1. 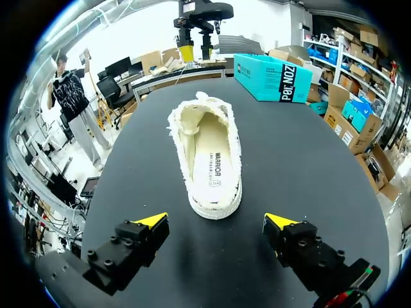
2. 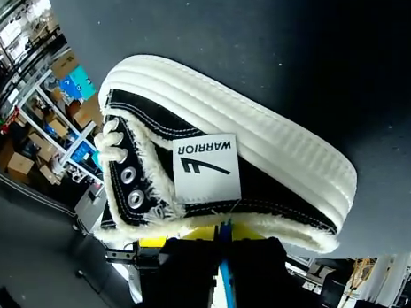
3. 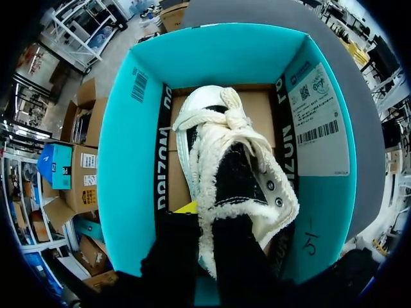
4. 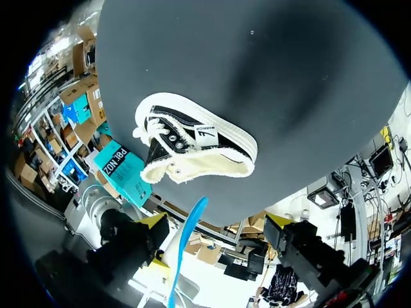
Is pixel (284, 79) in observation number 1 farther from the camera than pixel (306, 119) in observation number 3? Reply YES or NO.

YES.

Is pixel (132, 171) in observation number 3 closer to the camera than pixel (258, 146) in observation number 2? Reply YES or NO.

NO.

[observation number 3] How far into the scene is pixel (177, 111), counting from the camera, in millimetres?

Roughly 233 millimetres.

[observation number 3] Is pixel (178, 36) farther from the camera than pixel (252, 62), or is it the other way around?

Pixel (252, 62).

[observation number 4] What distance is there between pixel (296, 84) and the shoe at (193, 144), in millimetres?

Roughly 172 millimetres.

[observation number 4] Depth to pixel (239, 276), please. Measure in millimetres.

Roughly 2384 millimetres.

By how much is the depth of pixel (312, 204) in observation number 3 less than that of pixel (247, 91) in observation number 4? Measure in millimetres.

69 millimetres.

